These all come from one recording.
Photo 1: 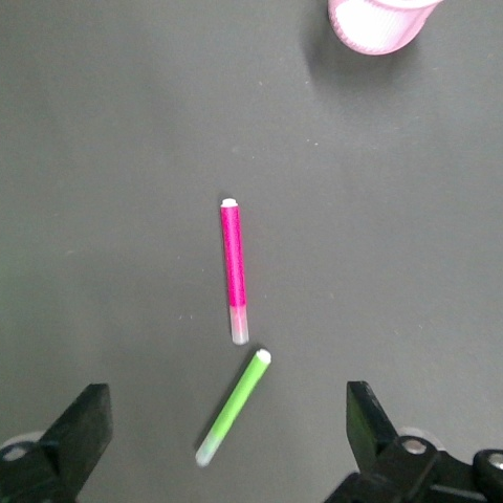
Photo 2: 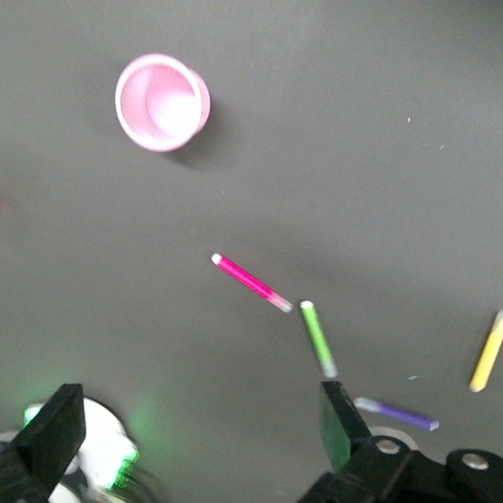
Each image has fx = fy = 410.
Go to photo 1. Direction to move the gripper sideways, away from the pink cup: left.
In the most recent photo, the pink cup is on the left.
